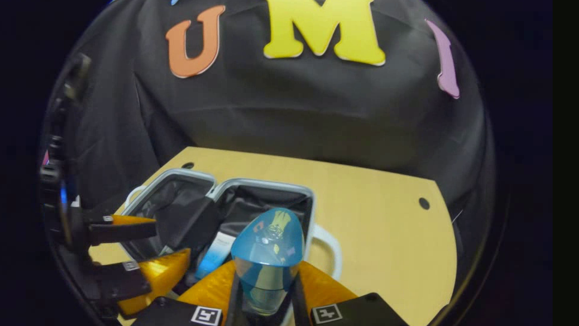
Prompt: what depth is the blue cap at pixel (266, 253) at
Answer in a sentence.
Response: The blue cap at pixel (266, 253) appears at a camera distance of 3.1 inches.

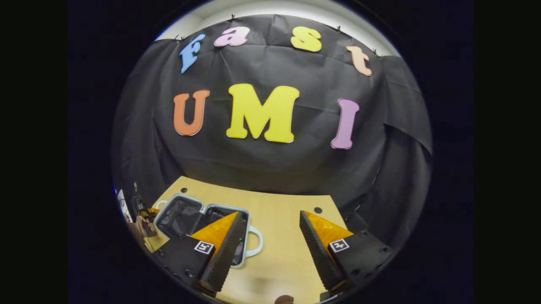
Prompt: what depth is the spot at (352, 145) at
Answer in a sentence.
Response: The spot at (352, 145) appears at a camera distance of 29.1 inches.

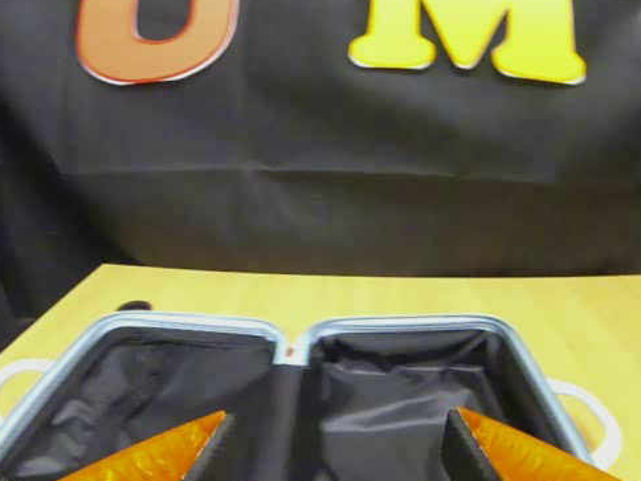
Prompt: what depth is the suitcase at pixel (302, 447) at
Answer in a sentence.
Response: The suitcase at pixel (302, 447) appears at a camera distance of 11.3 inches.

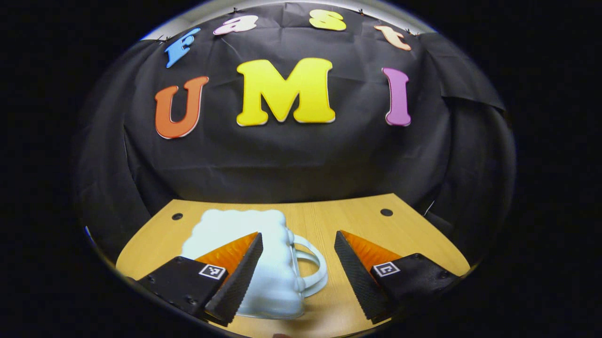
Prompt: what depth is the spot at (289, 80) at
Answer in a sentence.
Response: The spot at (289, 80) appears at a camera distance of 16.7 inches.

